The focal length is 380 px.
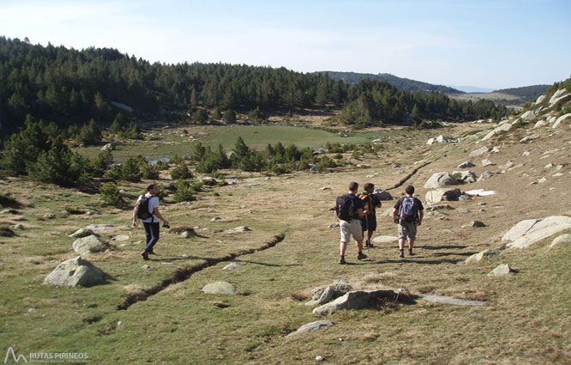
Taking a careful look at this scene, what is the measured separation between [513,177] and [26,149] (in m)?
43.9

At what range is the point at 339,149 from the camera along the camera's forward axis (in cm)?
7419

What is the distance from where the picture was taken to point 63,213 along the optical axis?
76.3 ft

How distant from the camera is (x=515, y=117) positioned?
65500 millimetres

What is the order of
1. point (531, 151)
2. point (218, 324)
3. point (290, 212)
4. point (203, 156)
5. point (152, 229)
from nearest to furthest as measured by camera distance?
point (218, 324), point (152, 229), point (290, 212), point (531, 151), point (203, 156)

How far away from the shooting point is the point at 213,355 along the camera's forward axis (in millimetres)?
7039

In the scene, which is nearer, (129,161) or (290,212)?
(290,212)

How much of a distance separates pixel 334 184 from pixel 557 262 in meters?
31.4

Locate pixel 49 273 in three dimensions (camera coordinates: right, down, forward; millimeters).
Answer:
(-6840, 2632, 10945)

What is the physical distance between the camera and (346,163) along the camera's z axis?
58.7 metres

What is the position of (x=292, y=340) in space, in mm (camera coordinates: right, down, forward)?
(145, 3146, 7539)

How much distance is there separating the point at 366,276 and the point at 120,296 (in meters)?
6.76

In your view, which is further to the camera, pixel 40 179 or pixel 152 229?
pixel 40 179

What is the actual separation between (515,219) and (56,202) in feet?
91.2

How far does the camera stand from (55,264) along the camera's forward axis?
39.4 feet

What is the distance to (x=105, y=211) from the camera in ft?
85.5

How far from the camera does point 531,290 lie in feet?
28.8

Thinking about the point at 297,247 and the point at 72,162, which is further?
the point at 72,162

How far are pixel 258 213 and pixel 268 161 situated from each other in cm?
3699

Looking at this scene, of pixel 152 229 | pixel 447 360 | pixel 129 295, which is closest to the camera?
pixel 447 360

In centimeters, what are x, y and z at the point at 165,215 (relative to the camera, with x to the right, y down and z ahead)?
(-818, 221, 2566)

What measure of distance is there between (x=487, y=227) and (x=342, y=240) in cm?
787

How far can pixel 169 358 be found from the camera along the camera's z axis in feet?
22.9
